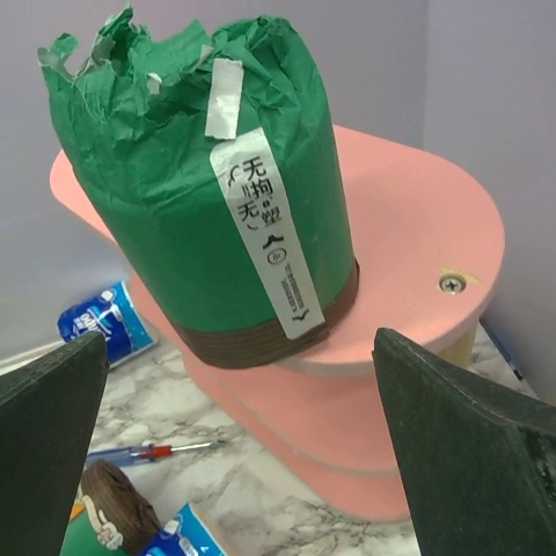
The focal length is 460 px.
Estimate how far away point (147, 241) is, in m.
0.168
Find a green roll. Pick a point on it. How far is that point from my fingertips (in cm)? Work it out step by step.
Where the fingertips would meet: at (238, 340), depth ≈ 14.9 cm
Green roll: at (129, 116), depth ≈ 14.1 cm
Ahead = object depth - fingertip depth = 14.1 - 14.9 = -0.8 cm
Right of the fingertips ≈ -3.4 cm
Down from the fingertips ≈ -7.1 cm
Total distance = √(ahead² + right² + down²) = √((-0.8)² + (-3.4)² + (-7.1)²) = 7.9 cm
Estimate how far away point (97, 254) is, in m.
0.663
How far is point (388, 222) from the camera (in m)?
0.274
